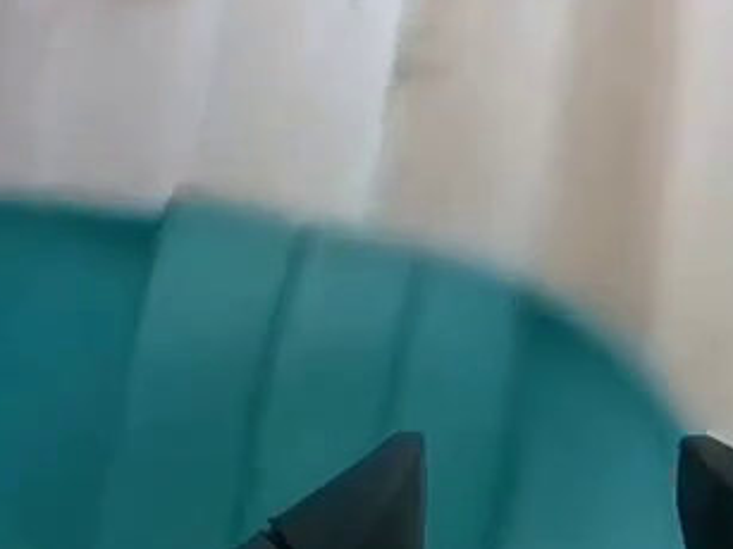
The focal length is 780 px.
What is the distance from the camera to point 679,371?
8.00 inches

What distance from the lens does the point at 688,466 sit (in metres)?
0.095

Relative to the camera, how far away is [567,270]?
20.8cm

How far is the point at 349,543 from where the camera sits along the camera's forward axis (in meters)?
0.071

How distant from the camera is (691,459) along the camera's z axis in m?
0.094
